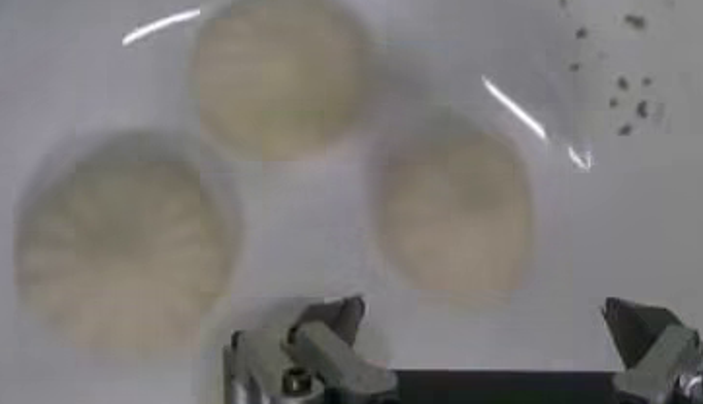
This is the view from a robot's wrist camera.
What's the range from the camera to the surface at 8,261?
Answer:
That's 286 mm.
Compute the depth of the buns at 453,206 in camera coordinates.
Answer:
Roughly 321 mm from the viewpoint.
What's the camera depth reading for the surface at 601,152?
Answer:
I'd say 332 mm.
